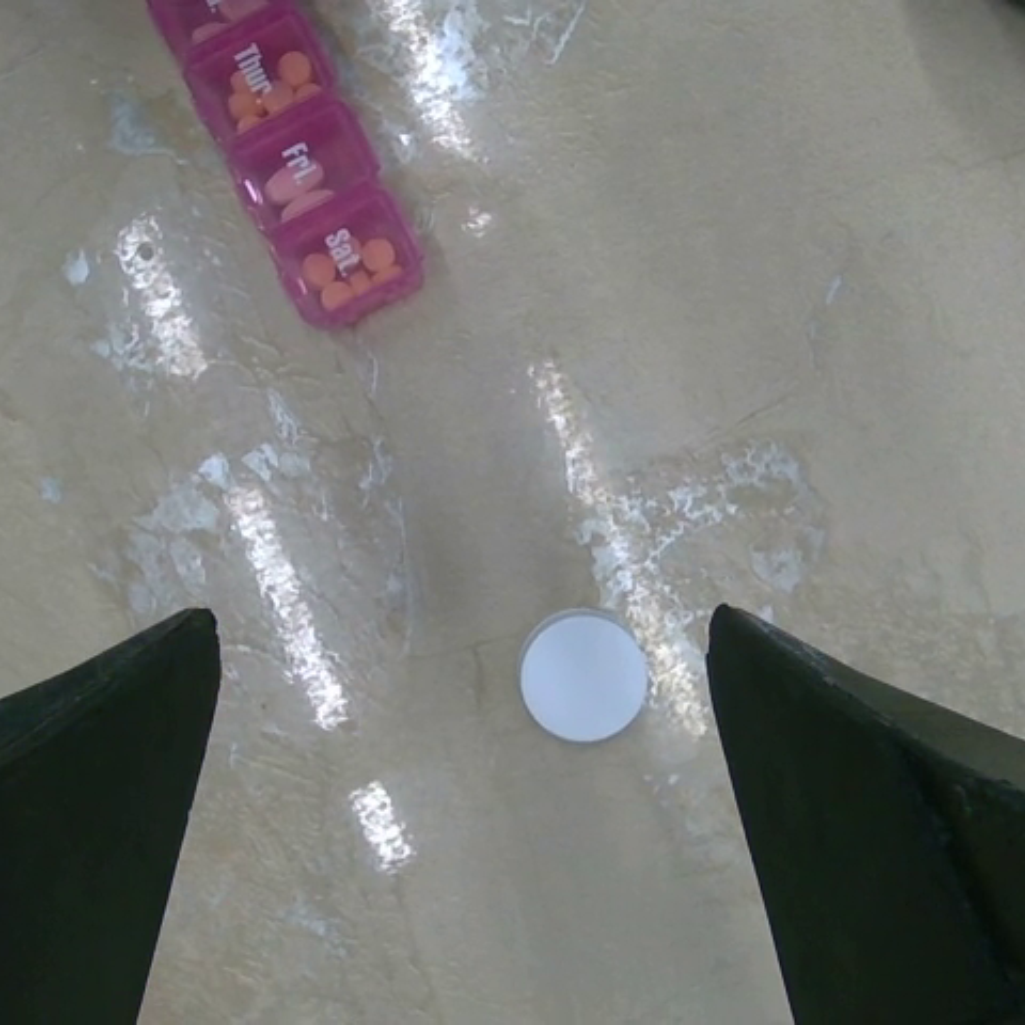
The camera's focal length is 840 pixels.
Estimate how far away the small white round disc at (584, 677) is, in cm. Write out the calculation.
Real span ≈ 4.0 cm
Endpoints: (584, 609), (584, 742)
Span in pixels = 742 − 609 = 133 px
Depth = focal length × real span / span in pixels = 840 × 4.0 / 133 = 25.3 cm
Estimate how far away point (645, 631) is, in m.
0.264
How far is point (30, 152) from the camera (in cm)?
26.3
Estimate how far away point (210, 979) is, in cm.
27.2
